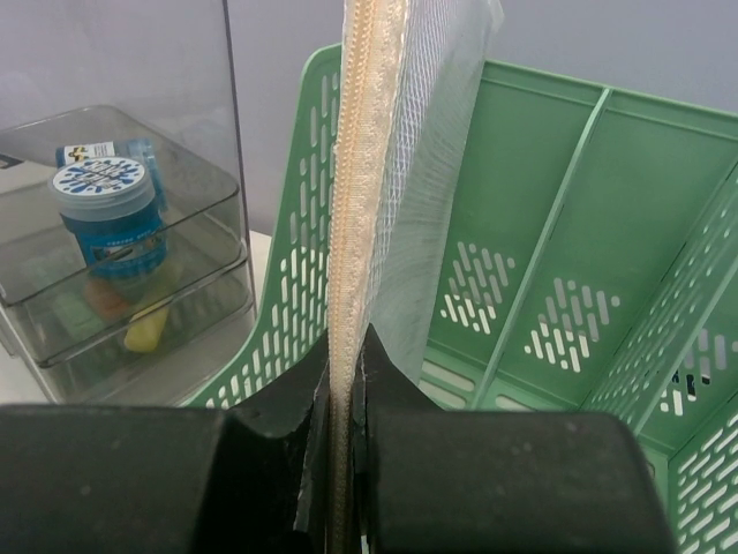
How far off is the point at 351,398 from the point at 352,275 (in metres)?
0.025

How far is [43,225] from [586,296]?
1.599ft

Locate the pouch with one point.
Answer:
(386, 162)

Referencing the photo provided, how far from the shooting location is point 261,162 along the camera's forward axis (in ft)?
1.765

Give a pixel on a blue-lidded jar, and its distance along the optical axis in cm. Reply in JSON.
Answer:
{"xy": [106, 215], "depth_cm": 30.1}

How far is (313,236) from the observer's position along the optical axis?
0.325 metres

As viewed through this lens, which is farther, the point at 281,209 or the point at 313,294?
the point at 313,294

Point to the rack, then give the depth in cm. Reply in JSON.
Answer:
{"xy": [555, 230], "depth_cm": 32.1}

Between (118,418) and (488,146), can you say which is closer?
(118,418)

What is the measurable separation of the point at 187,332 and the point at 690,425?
1.311ft

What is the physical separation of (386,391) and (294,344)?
0.926 feet

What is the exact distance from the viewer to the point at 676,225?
28.9 centimetres

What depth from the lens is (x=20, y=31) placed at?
1.698 ft

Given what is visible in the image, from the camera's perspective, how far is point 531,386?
0.406 m

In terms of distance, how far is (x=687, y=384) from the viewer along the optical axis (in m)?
0.336

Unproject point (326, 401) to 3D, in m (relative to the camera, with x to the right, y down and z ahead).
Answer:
(-0.009, 0.025, 0.095)

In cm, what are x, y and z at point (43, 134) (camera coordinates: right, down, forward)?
(-41.1, -18.8, 56.3)

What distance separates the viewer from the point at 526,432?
3.4cm

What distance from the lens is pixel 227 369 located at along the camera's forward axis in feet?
1.013
